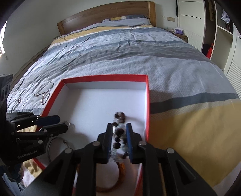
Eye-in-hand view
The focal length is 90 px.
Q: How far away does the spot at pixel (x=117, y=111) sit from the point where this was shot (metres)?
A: Around 0.166 metres
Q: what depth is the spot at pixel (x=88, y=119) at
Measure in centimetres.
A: Around 16.7 centimetres
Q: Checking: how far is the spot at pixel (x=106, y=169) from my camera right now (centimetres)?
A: Around 11.1 centimetres
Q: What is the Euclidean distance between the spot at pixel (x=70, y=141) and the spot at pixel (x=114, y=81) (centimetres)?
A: Around 14.5 centimetres
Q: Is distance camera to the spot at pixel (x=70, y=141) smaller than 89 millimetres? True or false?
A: False
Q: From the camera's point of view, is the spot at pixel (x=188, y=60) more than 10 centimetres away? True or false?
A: True
